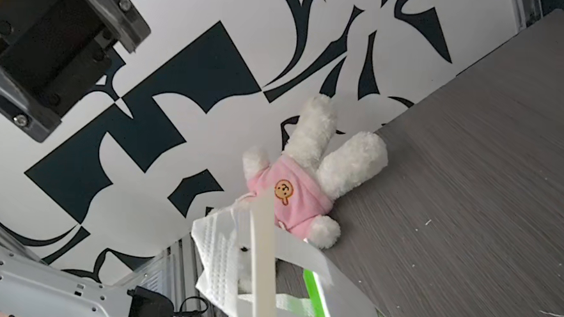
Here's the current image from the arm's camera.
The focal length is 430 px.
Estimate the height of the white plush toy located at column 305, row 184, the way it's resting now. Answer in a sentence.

In this pose, the height of the white plush toy located at column 305, row 184 is 112 mm.

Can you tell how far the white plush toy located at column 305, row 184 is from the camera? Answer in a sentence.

Judging by eye, the white plush toy located at column 305, row 184 is 666 mm from the camera.

